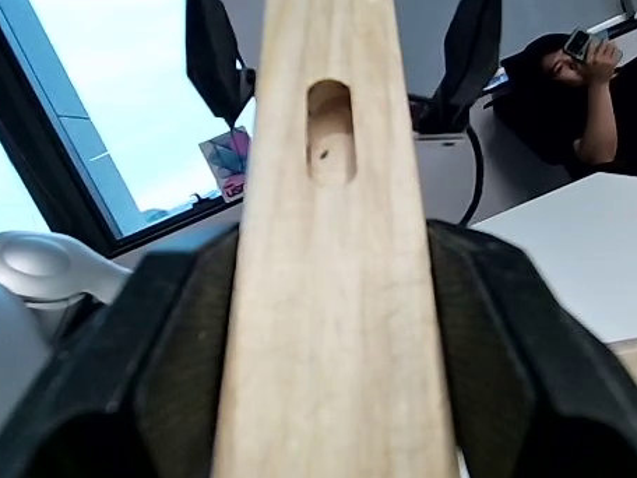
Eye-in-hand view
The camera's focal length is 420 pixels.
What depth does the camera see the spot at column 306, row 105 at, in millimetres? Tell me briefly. Close to 96 mm.
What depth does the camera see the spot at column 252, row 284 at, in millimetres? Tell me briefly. Close to 80 mm.
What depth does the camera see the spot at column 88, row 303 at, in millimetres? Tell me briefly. Close to 248 mm.
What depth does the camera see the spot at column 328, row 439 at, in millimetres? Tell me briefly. Close to 69 mm.
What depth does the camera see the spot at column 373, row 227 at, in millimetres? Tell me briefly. Close to 84 mm.
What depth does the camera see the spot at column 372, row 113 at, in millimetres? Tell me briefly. Close to 93 mm.
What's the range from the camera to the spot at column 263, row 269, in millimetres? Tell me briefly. Roughly 81 mm.
